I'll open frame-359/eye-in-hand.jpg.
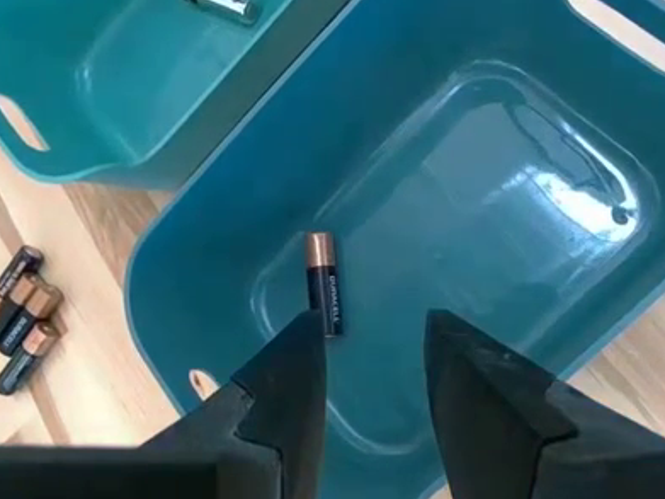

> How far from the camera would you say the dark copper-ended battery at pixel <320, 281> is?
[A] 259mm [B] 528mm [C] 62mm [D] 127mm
[A] 259mm
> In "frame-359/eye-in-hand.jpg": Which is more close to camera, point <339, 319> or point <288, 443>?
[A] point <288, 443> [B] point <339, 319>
[A] point <288, 443>
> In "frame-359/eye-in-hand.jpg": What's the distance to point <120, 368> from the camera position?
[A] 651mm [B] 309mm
[B] 309mm
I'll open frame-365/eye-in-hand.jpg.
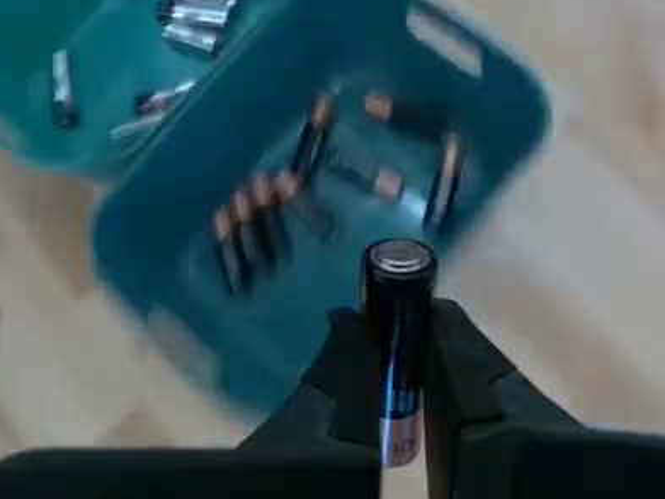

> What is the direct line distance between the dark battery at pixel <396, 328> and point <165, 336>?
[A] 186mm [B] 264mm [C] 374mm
[A] 186mm
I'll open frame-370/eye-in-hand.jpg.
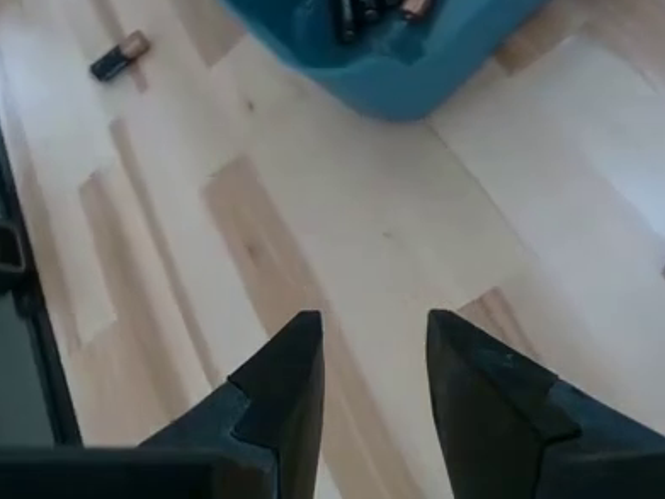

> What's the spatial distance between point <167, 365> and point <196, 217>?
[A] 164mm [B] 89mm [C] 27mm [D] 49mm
[B] 89mm
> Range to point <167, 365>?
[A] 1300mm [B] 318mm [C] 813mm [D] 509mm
[B] 318mm
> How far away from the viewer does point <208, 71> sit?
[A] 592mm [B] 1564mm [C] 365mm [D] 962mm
[C] 365mm
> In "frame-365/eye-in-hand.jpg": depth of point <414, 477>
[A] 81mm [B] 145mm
[A] 81mm
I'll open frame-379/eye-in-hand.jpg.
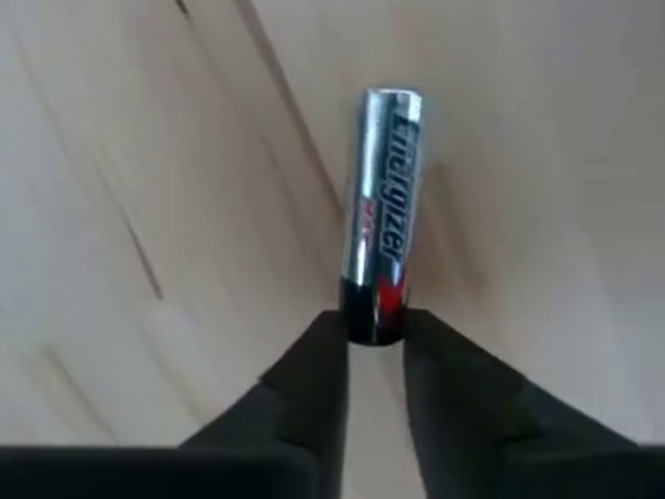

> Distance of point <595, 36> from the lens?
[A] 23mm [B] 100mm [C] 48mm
[B] 100mm
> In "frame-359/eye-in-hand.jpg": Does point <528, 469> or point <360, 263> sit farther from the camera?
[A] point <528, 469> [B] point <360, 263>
[B] point <360, 263>
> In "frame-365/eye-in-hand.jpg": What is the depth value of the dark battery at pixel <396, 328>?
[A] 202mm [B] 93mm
[B] 93mm
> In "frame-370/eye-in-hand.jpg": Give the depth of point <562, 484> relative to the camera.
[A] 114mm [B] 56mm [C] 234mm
[B] 56mm
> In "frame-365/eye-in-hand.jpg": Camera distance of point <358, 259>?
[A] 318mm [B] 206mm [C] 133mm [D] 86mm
[A] 318mm
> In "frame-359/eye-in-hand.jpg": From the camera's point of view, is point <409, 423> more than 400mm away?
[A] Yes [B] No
[B] No
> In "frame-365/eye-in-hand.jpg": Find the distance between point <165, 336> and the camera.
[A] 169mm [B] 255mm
[B] 255mm
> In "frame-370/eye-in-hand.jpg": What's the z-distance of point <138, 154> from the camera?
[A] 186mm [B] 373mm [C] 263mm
[B] 373mm
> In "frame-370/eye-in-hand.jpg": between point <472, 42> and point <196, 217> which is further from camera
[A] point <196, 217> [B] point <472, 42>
[A] point <196, 217>
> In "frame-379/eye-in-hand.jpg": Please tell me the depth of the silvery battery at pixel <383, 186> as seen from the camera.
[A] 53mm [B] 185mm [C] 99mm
[C] 99mm
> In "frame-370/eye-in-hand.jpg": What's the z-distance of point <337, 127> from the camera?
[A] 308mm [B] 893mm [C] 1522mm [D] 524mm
[A] 308mm
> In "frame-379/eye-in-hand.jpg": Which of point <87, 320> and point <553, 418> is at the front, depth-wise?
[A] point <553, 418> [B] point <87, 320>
[A] point <553, 418>
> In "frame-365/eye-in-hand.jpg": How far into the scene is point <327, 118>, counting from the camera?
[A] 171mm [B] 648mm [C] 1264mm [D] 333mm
[D] 333mm
